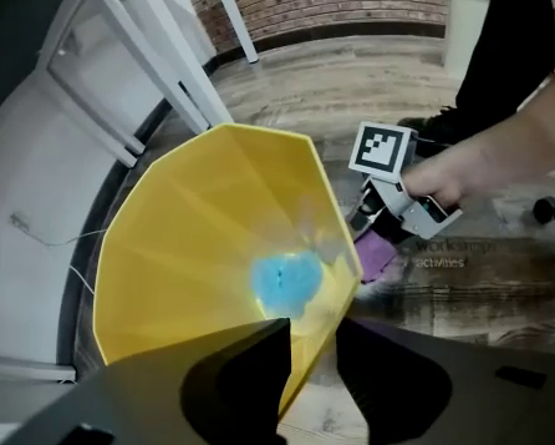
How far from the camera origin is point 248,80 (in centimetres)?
91.9

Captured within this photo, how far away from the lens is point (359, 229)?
23.5 cm

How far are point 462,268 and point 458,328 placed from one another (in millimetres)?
116

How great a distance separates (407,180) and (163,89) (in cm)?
81.5

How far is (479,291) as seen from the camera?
8.58 inches

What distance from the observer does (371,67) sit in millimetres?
626

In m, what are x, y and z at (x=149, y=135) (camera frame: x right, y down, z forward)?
(-0.801, -0.534, 1.033)

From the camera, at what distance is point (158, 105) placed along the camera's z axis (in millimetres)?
1052

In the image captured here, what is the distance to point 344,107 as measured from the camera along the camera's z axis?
1.804 ft

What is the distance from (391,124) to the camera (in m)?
0.46

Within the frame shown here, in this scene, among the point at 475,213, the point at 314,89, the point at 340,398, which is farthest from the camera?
the point at 314,89

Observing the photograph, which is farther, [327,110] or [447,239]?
[327,110]

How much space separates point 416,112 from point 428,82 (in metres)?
0.25

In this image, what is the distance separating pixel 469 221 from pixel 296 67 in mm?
1007

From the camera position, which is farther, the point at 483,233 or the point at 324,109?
the point at 324,109

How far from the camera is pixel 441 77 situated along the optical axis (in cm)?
48.1

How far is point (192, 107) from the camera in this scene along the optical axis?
26.72 inches

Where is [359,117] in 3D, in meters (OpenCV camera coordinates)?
(0.242, -0.331, 0.507)

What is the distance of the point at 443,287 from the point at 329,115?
22.84 inches

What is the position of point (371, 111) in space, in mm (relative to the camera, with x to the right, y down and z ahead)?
(286, -361, 503)

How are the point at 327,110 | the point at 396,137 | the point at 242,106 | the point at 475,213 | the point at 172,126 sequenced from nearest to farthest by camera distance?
the point at 396,137 → the point at 475,213 → the point at 327,110 → the point at 242,106 → the point at 172,126

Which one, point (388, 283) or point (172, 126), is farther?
point (172, 126)

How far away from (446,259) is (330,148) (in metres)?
0.40
